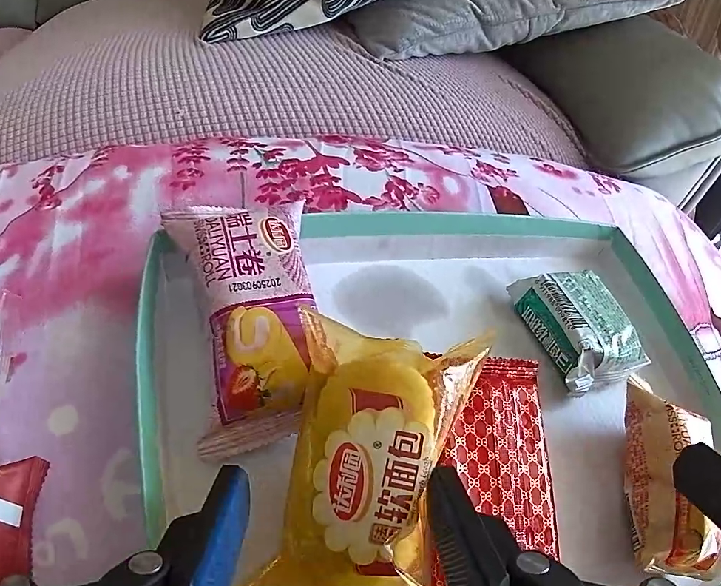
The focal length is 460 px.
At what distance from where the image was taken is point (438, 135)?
359mm

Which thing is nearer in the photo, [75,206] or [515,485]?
[515,485]

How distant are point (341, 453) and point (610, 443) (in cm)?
16.0

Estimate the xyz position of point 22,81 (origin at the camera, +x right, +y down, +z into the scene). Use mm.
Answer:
(-325, -228, 324)

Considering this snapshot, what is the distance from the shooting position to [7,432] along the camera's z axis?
0.14 metres

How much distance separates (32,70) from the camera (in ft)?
1.12

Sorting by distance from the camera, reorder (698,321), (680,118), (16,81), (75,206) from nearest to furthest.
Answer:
(75,206), (698,321), (16,81), (680,118)

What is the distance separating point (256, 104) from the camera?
1.085 feet

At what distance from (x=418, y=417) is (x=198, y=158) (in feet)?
0.74

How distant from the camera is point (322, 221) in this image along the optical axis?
218 mm

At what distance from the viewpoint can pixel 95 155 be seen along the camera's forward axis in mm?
265

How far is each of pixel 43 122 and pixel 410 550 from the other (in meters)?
0.39

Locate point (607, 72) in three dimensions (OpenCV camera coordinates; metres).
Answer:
(0.285, -0.266, 0.429)

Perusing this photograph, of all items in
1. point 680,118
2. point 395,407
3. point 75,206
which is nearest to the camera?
point 395,407

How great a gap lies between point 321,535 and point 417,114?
34.7cm

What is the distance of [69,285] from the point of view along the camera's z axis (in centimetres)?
19.4

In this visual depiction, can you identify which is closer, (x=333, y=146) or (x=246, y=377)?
(x=246, y=377)

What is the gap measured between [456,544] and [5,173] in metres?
0.34

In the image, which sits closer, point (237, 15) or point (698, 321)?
point (698, 321)

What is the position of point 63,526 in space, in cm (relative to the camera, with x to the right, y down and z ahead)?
(-11.1, 8.3, 12.6)

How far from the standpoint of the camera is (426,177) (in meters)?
0.30

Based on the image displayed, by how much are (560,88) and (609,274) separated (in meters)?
0.31

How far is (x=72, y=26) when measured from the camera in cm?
44.7
